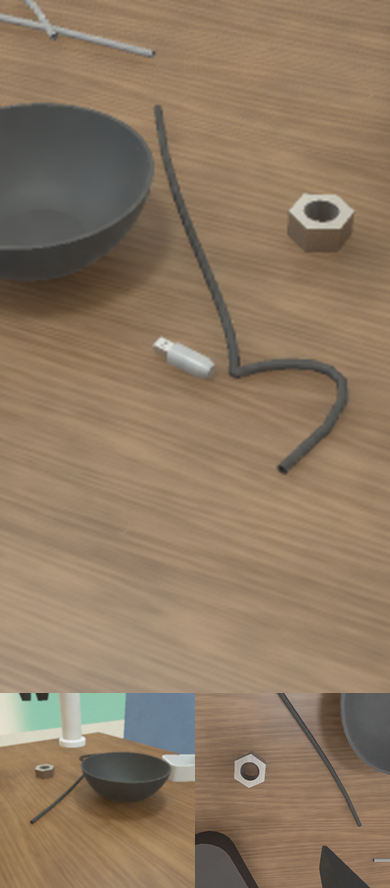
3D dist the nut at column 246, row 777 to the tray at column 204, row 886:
22.7 cm
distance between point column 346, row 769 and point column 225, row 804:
18.2 cm
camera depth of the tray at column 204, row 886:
31.5 cm
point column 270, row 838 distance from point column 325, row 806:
10.4 cm
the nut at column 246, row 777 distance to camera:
24.0 cm
